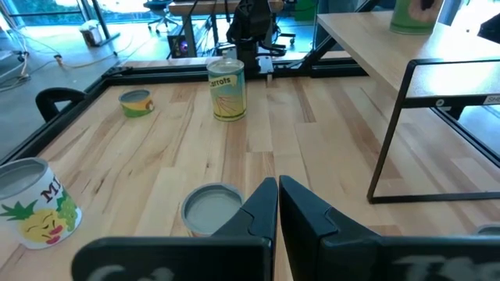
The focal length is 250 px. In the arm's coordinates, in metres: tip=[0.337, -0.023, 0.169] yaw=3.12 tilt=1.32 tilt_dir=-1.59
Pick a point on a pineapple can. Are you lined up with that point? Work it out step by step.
Pineapple can: pixel (41, 213)
Going straight down, the gripper lands: below the picture
Error right in the picture ≈ -0.238 m
Error up in the picture ≈ 0.097 m
Picture right, in the arm's axes = (cos(yaw), sin(yaw)) = (cos(3.12), sin(3.12)) = (-1.000, 0.022)
Picture up, in the arm's axes = (-sin(yaw), cos(yaw)) = (-0.022, -1.000)
Move = error right * picture right + error up * picture up = -0.238 * (-1.000, 0.022) + 0.097 * (-0.022, -1.000) = (0.236, -0.102) m
Target = tip + move = (0.337, -0.023) + (0.236, -0.102) = (0.573, -0.125) m
Distance to move = sqrt(0.236^2 + (-0.102)^2) = 0.257 m
Lined up (within 0.02 m)? 0.257 >= 0.02, so no
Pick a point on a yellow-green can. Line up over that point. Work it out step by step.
Yellow-green can: pixel (226, 76)
Going straight down, the gripper lands: below the picture
Error right in the picture ≈ -0.056 m
Error up in the picture ≈ 0.345 m
Picture right, in the arm's axes = (cos(yaw), sin(yaw)) = (cos(3.12), sin(3.12)) = (-1.000, 0.022)
Picture up, in the arm's axes = (-sin(yaw), cos(yaw)) = (-0.022, -1.000)
Move = error right * picture right + error up * picture up = -0.056 * (-1.000, 0.022) + 0.345 * (-0.022, -1.000) = (0.048, -0.346) m
Target = tip + move = (0.337, -0.023) + (0.048, -0.346) = (0.385, -0.369) m
Distance to move = sqrt(0.048^2 + (-0.346)^2) = 0.349 m
Lined up before the move (within 0.02 m)? 0.349 >= 0.02, so no
